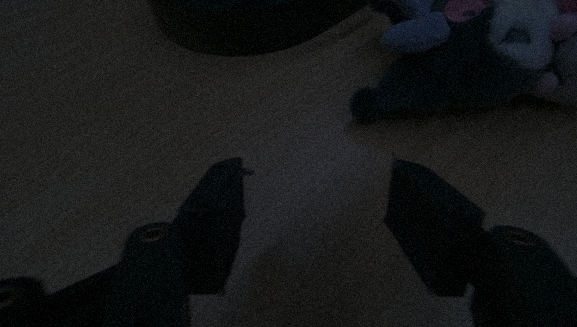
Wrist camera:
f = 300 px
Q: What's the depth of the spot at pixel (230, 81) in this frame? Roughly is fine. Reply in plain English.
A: Seen from the camera, the spot at pixel (230, 81) lies at a depth of 7 inches.
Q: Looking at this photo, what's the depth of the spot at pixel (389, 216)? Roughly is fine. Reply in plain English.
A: From the viewpoint of this photo, the spot at pixel (389, 216) is 4 inches away.
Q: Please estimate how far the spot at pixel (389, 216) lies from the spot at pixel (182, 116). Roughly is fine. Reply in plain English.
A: The spot at pixel (389, 216) and the spot at pixel (182, 116) are 5 inches apart.
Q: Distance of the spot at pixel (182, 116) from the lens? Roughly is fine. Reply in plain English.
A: Measured from the camera, the spot at pixel (182, 116) is 7 inches away.
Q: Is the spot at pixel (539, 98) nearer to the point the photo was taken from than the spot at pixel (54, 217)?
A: No.
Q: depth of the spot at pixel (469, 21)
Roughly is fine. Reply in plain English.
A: The estimated depth of the spot at pixel (469, 21) from the camera is 5 inches.
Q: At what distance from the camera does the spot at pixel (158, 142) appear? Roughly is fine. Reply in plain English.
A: From where the picture was taken, the spot at pixel (158, 142) is about 6 inches away.
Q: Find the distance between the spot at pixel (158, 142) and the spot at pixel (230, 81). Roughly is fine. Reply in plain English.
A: Measured in 3D, the distance from the spot at pixel (158, 142) to the spot at pixel (230, 81) is 2 inches.
